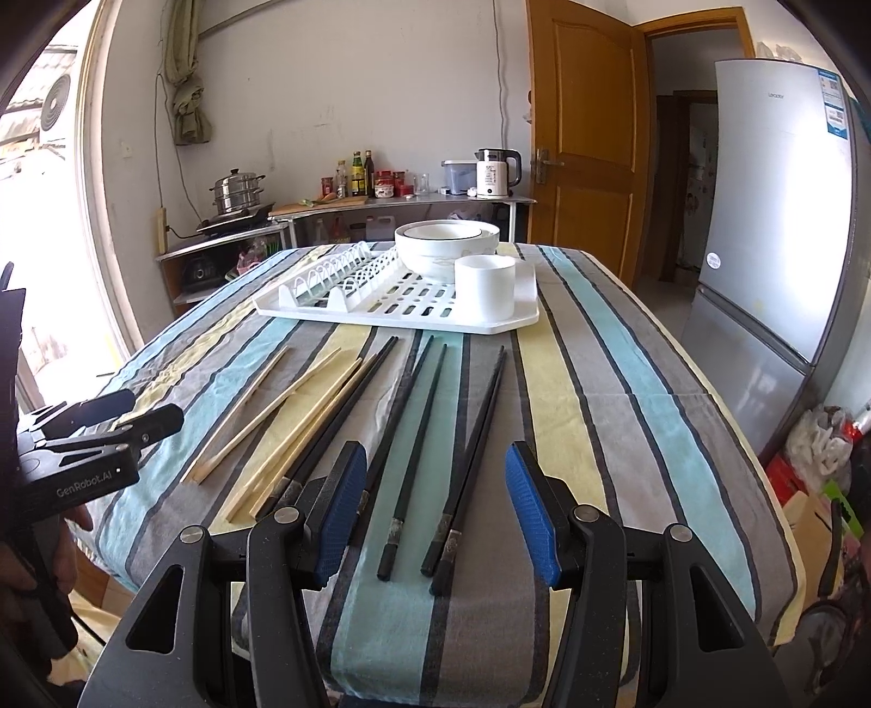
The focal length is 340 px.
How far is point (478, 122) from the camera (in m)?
1.496
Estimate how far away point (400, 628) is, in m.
0.126
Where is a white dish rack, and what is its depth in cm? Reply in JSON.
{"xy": [379, 298], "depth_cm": 43.7}
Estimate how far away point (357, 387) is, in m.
0.286
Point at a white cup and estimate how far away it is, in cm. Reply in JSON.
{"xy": [485, 279], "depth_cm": 33.5}
